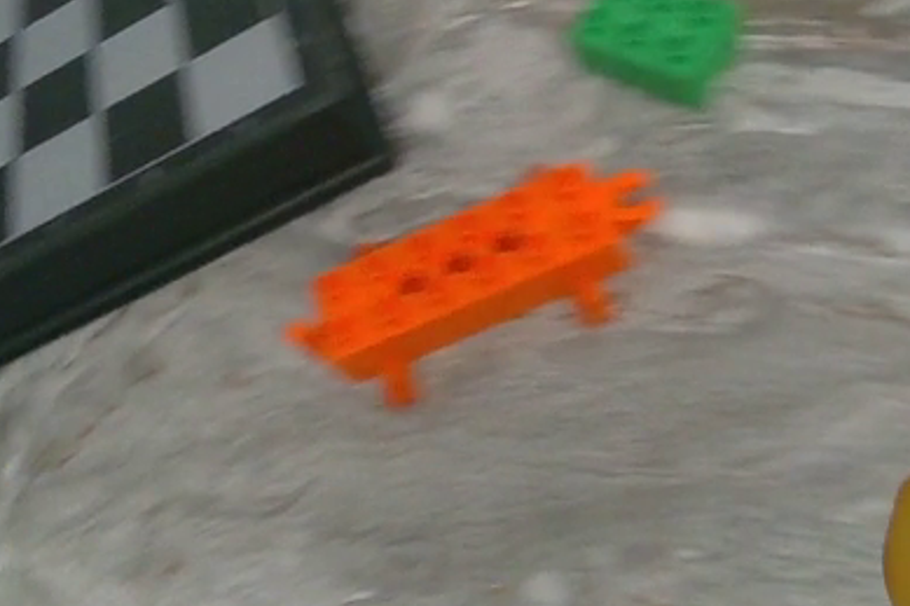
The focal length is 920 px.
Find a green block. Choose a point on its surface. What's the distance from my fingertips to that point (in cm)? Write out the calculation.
Where the fingertips would meet: pixel (422, 534), depth ≈ 9.3 cm
Green block: pixel (660, 36), depth ≈ 29.4 cm
Ahead = object depth - fingertip depth = 29.4 - 9.3 = 20.1 cm
Right of the fingertips ≈ 7.9 cm
Down from the fingertips ≈ -8.4 cm
Total distance = sqrt(ahead^2 + right^2 + down^2) = sqrt(20.1^2 + 7.9^2 + (-8.4)^2) = 23.2 cm
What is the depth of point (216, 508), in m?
0.29
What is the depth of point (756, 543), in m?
0.23
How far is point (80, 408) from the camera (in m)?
0.34
